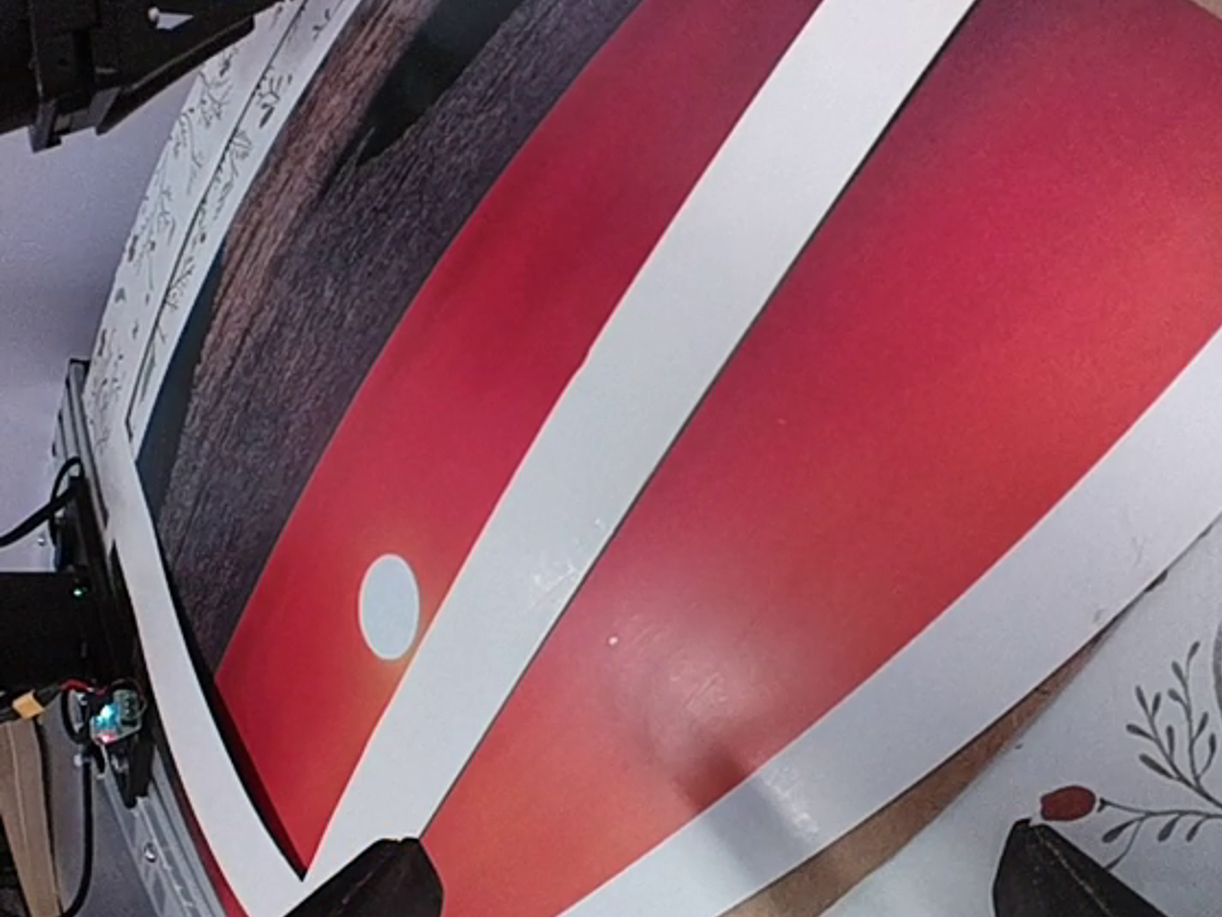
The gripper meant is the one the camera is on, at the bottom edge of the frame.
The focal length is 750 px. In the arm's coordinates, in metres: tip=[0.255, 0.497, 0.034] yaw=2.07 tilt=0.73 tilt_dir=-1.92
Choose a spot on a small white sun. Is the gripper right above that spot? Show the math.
Small white sun: at (389, 605)
Spot straight below the gripper: (780, 835)
Offset right in the picture ~ -0.099 m
Offset up in the picture ~ 0.036 m
Picture right, in the arm's axes = (cos(yaw), sin(yaw)) = (cos(2.07), sin(2.07)) = (-0.479, 0.878)
Picture up, in the arm's axes = (-sin(yaw), cos(yaw)) = (-0.878, -0.479)
Move = offset right * picture right + offset up * picture up = -0.099 * (-0.479, 0.878) + 0.036 * (-0.878, -0.479) = (0.016, -0.104) m
Target = tip + move = (0.255, 0.497) + (0.016, -0.104) = (0.271, 0.393) m
Length of the move = sqrt(0.016**2 + (-0.104)**2) = 0.105 m
Lined up (within 0.02 m)? 0.105 >= 0.02, so no
